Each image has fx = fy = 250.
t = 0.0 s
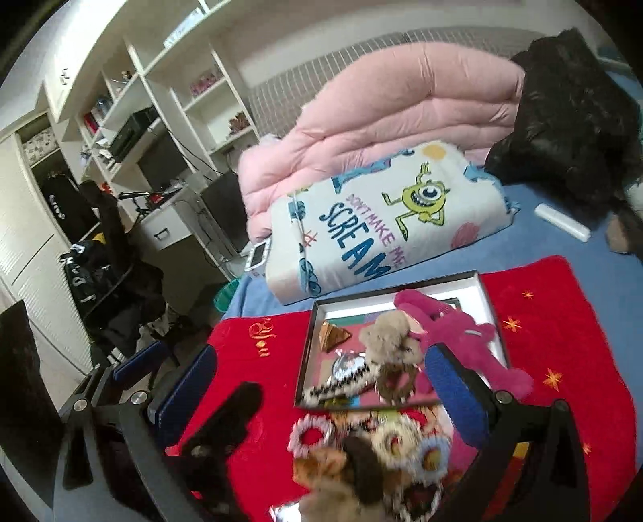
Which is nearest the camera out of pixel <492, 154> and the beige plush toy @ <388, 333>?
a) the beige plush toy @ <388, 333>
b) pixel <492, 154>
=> a)
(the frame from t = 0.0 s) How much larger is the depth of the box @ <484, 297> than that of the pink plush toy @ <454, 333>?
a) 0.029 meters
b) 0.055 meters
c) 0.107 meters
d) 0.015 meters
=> b)
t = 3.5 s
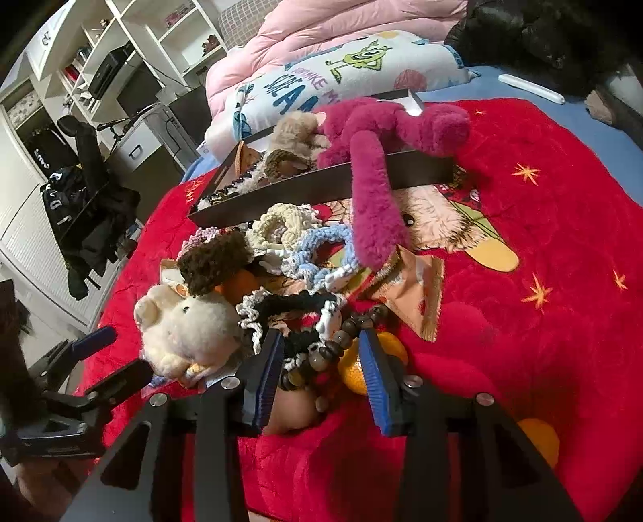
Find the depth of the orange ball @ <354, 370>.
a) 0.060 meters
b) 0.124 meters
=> b)
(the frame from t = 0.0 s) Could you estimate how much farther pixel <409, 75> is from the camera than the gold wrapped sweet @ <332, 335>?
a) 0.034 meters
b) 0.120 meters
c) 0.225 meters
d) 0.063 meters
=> b)
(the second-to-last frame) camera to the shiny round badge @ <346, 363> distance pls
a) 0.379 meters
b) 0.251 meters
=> a)
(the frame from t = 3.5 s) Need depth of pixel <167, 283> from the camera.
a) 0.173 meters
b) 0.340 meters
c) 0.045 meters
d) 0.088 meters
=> a)
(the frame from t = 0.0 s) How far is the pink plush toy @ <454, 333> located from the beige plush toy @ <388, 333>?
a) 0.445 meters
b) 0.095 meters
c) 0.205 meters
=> b)
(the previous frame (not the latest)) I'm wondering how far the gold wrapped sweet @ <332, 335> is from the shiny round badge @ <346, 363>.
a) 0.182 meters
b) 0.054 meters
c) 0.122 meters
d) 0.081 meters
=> b)
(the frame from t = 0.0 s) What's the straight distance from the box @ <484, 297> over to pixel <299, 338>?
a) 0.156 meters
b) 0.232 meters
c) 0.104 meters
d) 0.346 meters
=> d)
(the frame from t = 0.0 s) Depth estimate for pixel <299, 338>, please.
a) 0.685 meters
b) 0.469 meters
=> b)
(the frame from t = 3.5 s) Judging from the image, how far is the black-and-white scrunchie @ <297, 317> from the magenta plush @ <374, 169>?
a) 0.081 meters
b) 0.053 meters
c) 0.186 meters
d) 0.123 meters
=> d)
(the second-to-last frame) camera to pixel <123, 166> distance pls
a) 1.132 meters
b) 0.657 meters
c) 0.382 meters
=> a)
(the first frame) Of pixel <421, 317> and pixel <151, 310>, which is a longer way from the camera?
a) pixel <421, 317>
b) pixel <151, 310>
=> b)
